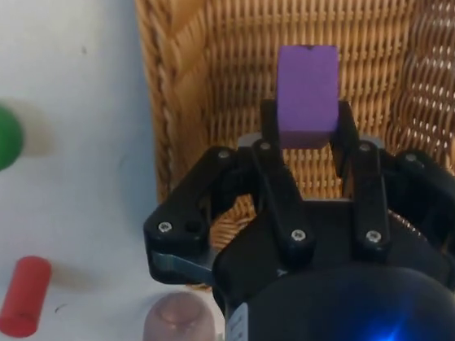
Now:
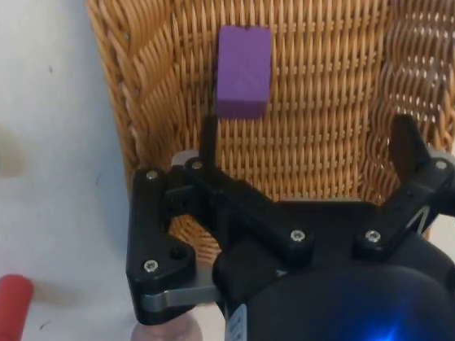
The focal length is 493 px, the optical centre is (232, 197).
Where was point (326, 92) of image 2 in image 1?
[351, 81]
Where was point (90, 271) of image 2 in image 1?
[108, 255]
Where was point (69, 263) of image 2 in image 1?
[88, 246]
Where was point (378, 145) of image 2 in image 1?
[399, 135]
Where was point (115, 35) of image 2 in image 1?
[157, 16]
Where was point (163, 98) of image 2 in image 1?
[194, 81]
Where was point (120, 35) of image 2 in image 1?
[162, 16]
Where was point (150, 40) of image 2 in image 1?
[186, 24]
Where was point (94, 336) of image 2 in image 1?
[107, 321]
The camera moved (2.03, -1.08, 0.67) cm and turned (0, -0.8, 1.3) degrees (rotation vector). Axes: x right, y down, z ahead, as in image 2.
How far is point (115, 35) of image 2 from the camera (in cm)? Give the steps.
Match in image 1: (157, 16)
Lens distortion: small
With the camera's turn undone = (157, 16) rotated by (0, 0.8, -1.3) degrees = (160, 18)
Shift in x = 160 - 115 = 45 px
Pixels from centre = 160 - 232 = -72 px
Depth = (focal length · move right - pixels from centre · move ahead) / shift = (493 · 2.03 - (-72) · 0.67) / 45 = (1000.79 - (-48.24)) / 45 = 1049.03 / 45 = 23.3 cm
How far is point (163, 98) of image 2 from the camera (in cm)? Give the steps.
Match in image 1: (194, 81)
Lens distortion: small
With the camera's turn undone = (194, 81) rotated by (0, 0.8, -1.3) degrees = (198, 82)
Shift in x = 198 - 163 = 35 px
Pixels from centre = 198 - 232 = -34 px
Depth = (focal length · move right - pixels from centre · move ahead) / shift = (493 · 2.03 - (-34) · 0.67) / 35 = (1000.79 - (-22.78)) / 35 = 1023.57 / 35 = 29.2 cm
